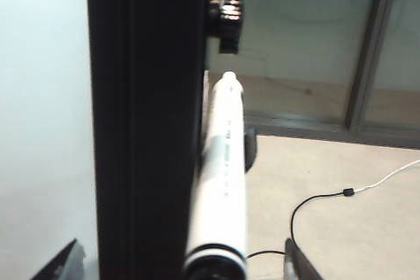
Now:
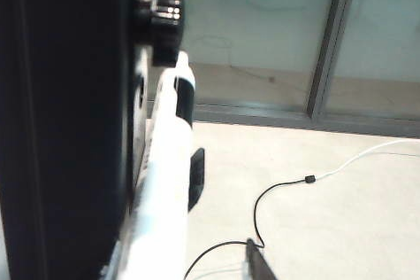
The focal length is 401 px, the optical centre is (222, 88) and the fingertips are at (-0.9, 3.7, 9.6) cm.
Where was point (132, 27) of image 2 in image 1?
[205, 22]
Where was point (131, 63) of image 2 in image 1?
[203, 50]
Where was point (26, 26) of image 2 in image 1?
[130, 18]
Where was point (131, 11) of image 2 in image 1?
[206, 10]
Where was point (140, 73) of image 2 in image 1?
[208, 60]
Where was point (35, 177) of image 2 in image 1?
[128, 135]
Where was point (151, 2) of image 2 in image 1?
[219, 3]
